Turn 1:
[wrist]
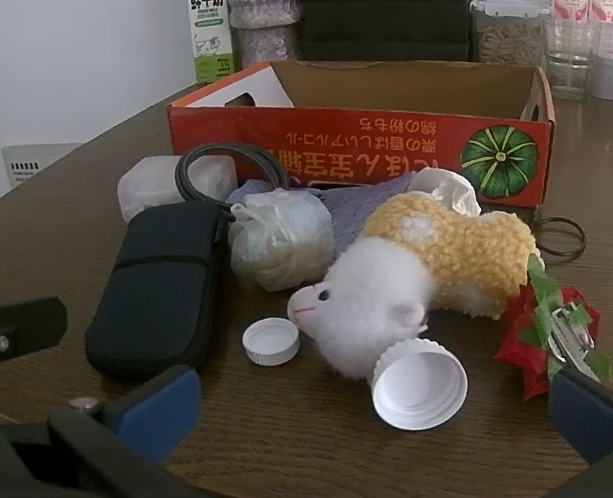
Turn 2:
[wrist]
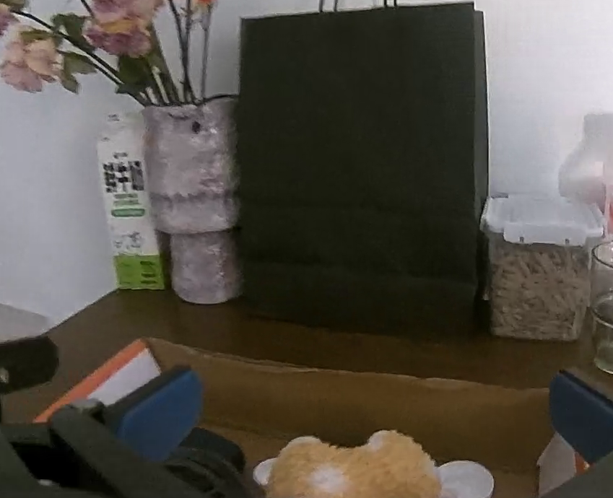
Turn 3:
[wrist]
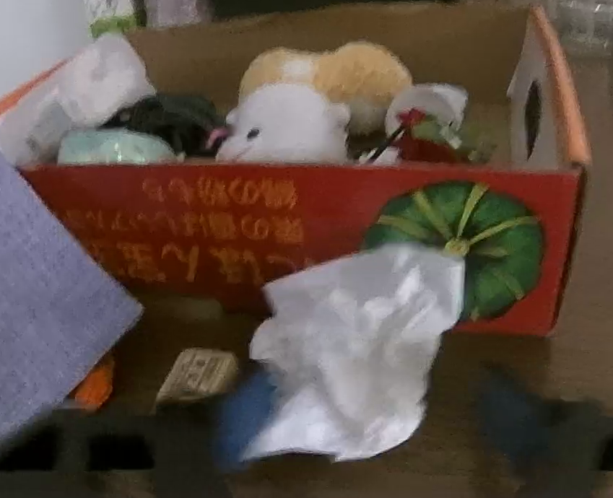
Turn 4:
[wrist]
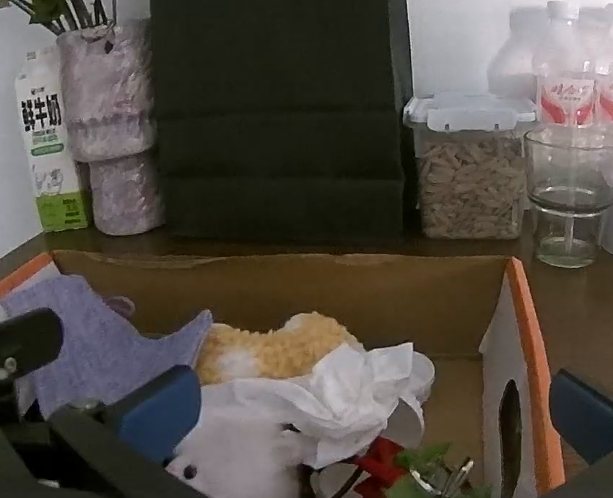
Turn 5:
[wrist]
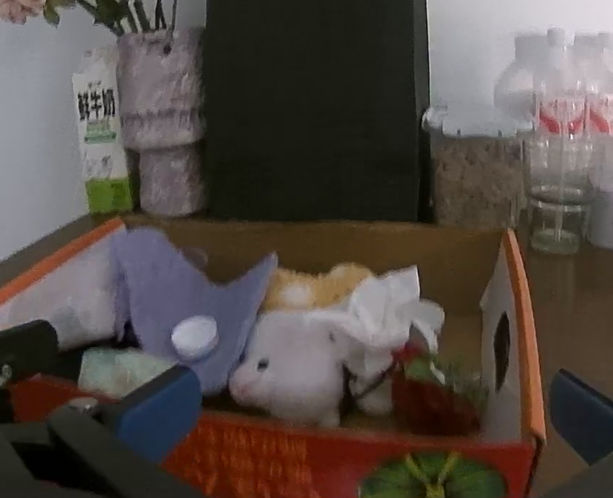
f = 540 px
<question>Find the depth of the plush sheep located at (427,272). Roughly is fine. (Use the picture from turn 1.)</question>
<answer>About 27 cm.</answer>
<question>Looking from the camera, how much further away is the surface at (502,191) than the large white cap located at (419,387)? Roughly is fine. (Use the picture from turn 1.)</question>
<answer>About 18 cm.</answer>
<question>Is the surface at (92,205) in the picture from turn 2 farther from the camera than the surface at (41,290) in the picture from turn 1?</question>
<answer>Yes.</answer>
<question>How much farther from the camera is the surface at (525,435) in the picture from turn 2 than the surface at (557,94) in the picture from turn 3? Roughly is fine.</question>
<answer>13 cm.</answer>
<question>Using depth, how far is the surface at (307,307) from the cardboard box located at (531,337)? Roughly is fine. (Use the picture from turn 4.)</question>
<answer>About 15 cm.</answer>
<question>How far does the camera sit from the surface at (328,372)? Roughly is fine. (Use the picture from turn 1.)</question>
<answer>About 27 cm.</answer>
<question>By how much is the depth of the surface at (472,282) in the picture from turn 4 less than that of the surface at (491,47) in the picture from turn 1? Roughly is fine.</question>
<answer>42 cm.</answer>
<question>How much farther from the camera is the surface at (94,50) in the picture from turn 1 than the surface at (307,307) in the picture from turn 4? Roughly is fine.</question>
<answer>76 cm.</answer>
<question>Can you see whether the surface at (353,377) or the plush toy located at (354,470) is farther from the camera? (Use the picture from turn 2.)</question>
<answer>The surface at (353,377).</answer>
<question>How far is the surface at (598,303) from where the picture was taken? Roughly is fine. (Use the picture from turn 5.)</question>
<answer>About 40 cm.</answer>
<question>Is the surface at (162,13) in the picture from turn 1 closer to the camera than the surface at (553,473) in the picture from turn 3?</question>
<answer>No.</answer>
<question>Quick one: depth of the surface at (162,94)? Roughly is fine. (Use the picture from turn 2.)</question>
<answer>About 58 cm.</answer>
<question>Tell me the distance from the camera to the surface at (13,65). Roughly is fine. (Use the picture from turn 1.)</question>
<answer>About 120 cm.</answer>
